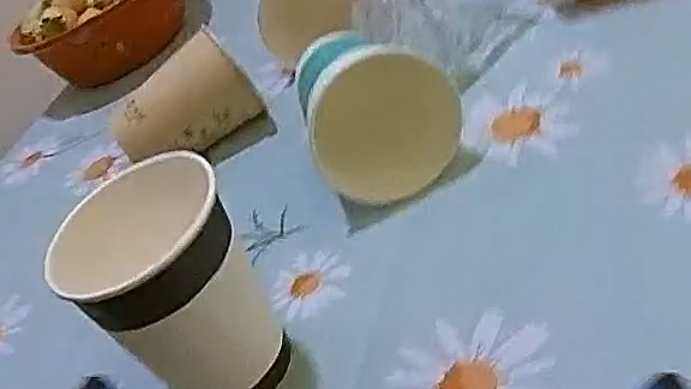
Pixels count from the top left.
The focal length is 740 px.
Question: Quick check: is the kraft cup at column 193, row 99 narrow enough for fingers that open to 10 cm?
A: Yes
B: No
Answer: A

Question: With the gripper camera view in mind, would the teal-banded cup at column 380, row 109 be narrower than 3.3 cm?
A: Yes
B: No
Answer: B

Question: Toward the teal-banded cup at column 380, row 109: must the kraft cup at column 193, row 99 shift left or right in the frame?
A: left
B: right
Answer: B

